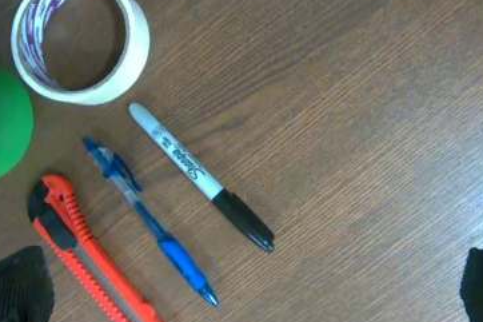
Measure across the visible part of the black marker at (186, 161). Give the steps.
Physical span ≈ 13.7 cm
Endpoints: (130, 104), (273, 248)
Span in pixels = √((273 − 130)² + (248 − 104)²) = 203 px
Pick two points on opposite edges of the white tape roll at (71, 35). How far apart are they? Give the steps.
Physical span ≈ 9.4 cm
Endpoints: (12, 29), (148, 44)
Span in pixels = √((148 − 12)² + (44 − 29)²) = 137 px
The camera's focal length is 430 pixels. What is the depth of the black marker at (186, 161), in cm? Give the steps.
Depth = focal length × physical span ÷ span in pixels = 430 × 13.7 ÷ 203 = 29.0 cm
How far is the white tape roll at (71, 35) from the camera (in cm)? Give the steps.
Depth = focal length × physical span ÷ span in pixels = 430 × 9.4 ÷ 137 = 29.5 cm
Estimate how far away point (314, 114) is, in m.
0.292
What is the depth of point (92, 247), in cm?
29.5
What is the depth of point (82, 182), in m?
0.309
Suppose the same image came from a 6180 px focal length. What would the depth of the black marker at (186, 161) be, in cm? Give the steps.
Depth = focal length × physical span ÷ span in pixels = 6180 × 13.7 ÷ 203 = 417.1 cm
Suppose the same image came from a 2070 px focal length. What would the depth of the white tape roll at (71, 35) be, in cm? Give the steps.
Depth = focal length × physical span ÷ span in pixels = 2070 × 9.4 ÷ 137 = 142.0 cm
